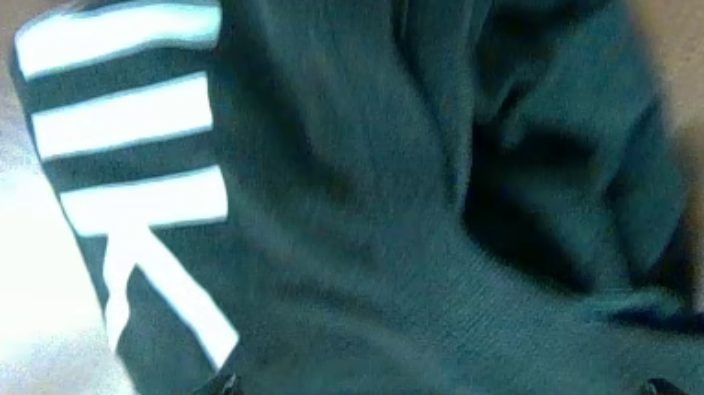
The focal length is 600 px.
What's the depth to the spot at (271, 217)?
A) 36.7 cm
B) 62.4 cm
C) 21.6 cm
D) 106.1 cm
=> C
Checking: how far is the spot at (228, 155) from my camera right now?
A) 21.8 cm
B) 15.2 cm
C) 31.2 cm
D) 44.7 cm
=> A
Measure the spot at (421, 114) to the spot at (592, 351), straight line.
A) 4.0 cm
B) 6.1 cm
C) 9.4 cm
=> C
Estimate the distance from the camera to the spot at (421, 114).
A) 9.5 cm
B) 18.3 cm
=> B
